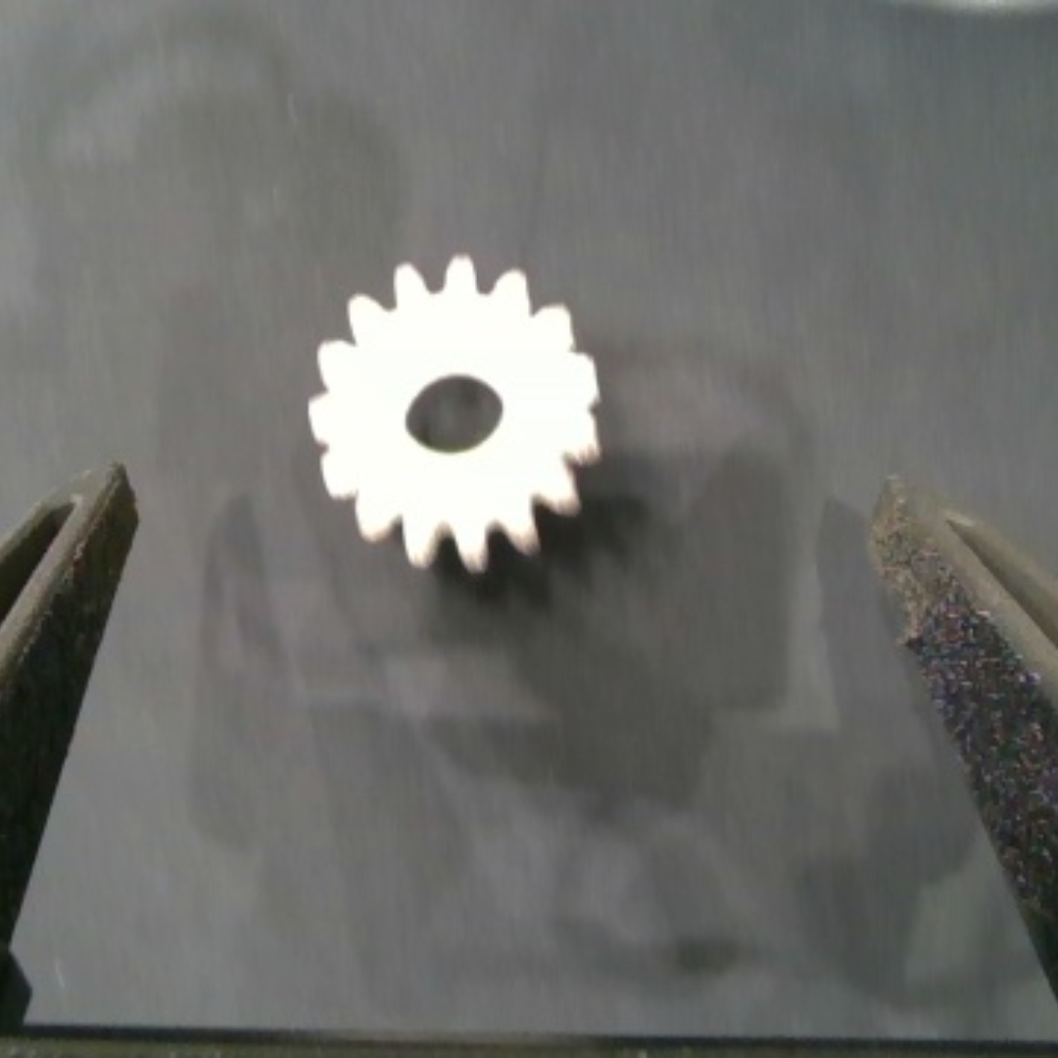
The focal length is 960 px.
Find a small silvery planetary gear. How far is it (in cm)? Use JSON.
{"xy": [459, 336], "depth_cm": 14.0}
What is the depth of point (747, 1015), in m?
0.162
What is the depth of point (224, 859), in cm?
17.1
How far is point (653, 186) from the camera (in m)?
0.161
